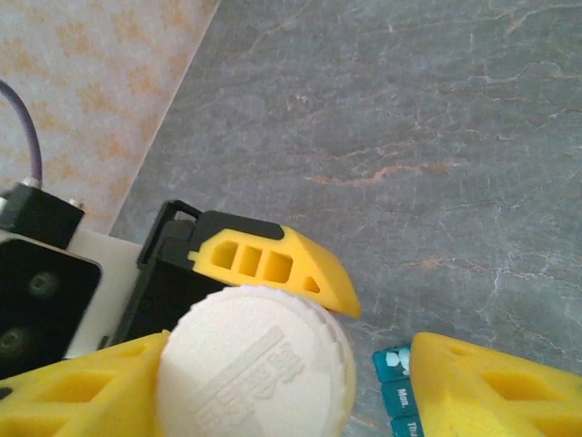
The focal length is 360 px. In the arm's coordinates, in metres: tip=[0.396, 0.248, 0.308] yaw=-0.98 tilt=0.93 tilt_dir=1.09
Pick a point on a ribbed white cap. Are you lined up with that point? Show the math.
Ribbed white cap: at (257, 363)
Spot straight below the gripper: (296, 349)
Offset right in the image: about 0.005 m, ignoring height (the point only appears left of the landing spot because of the viewpoint)
Offset up in the image: about -0.002 m
Image right, in the arm's axes = (cos(yaw), sin(yaw)) = (cos(-0.98), sin(-0.98)) = (0.557, -0.830)
Image up, in the arm's axes = (-sin(yaw), cos(yaw)) = (0.830, 0.557)
Move = offset right * image right + offset up * image up = 0.005 * (0.557, -0.830) + (-0.002) * (0.830, 0.557) = (0.001, -0.005) m
Goal = tip + move = (0.396, 0.248) + (0.001, -0.005) = (0.397, 0.243) m
Length of the move = sqrt(0.001^2 + (-0.005)^2) = 0.005 m
Lined up (within 0.02 m)? 0.005 < 0.02, so yes
